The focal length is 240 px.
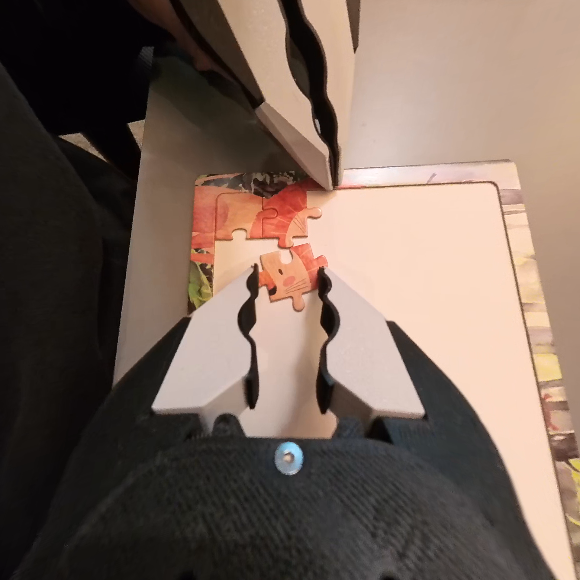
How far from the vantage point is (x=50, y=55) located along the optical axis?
0.18 meters

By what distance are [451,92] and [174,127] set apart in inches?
8.20

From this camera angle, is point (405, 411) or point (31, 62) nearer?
point (405, 411)

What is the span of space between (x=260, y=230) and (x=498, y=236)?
0.15 meters

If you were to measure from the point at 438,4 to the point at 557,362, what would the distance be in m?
0.28

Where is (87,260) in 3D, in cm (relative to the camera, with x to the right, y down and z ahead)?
(-12.2, -1.8, 14.7)

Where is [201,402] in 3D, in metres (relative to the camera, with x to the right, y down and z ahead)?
(-0.023, 0.030, 0.064)

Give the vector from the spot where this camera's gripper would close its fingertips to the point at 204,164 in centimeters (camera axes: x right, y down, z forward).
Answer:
(-6.2, -7.7, 2.6)

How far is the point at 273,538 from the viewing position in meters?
0.04

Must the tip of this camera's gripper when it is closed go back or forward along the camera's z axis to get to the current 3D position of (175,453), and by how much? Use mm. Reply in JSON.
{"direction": "back", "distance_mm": 102}

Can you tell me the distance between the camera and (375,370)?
0.07m

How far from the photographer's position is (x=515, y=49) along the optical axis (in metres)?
0.18

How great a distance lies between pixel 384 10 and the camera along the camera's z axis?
0.20 metres

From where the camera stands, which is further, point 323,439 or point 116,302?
point 116,302

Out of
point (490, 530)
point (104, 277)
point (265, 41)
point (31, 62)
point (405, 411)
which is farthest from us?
point (31, 62)

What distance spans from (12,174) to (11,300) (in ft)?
0.20

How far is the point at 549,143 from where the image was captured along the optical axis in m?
0.17

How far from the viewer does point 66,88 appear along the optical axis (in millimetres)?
205

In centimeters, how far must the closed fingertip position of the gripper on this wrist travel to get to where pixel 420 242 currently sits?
8.6

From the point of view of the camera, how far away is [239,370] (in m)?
0.07

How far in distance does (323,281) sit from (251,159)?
0.11m

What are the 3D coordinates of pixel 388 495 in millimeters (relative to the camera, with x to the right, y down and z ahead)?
(18, 38, 45)

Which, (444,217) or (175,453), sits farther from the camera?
(444,217)

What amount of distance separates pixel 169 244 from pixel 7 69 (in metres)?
0.18

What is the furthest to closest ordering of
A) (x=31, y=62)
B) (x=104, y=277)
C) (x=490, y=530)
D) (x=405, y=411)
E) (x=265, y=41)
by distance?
(x=31, y=62) → (x=104, y=277) → (x=265, y=41) → (x=405, y=411) → (x=490, y=530)

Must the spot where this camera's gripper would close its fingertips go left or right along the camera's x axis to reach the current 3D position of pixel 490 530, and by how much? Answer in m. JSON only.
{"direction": "right", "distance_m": 0.034}

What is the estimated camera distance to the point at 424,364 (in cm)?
7.6
